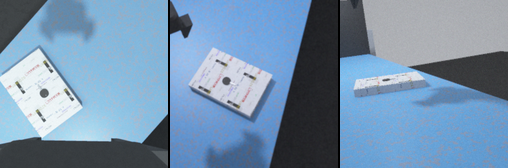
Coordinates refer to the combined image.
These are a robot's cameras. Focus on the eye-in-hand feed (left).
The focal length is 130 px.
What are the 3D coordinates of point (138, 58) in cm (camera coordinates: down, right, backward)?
(-8.3, 17.7, -43.1)

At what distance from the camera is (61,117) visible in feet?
1.275

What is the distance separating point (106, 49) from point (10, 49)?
31.7 cm

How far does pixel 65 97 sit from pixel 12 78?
0.577 feet

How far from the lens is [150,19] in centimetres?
43.5

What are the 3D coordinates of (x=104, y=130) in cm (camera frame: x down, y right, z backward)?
(15.0, 6.6, -42.1)

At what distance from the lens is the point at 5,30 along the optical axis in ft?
3.662

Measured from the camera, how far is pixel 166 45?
17.20 inches

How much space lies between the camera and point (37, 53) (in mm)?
388

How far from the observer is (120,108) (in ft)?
1.394

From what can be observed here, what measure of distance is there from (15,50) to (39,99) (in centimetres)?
18.5

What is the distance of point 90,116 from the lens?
16.50 inches

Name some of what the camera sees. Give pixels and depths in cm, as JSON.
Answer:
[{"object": "key", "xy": [43, 92], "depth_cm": 38.3}, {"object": "book", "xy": [30, 96], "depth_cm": 38.4}]

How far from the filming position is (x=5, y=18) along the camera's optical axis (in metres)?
1.118
